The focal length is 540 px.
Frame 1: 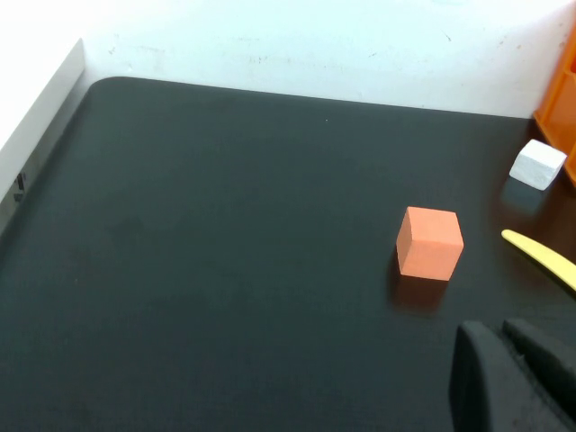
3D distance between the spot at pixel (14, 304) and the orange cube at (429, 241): 27.8 centimetres
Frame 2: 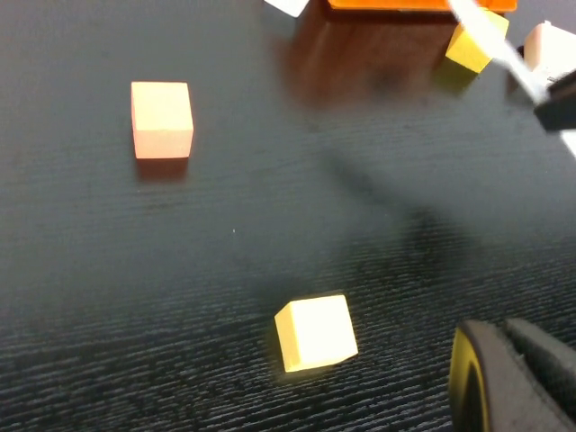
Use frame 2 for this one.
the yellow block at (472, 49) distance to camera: 47.9 centimetres
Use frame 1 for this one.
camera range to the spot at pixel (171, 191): 45.8 centimetres
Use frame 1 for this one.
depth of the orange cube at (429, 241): 38.1 centimetres
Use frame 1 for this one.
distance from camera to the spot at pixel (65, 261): 38.4 centimetres
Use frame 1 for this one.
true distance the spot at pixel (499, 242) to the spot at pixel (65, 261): 33.6 centimetres
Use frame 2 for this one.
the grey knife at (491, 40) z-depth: 35.8 centimetres
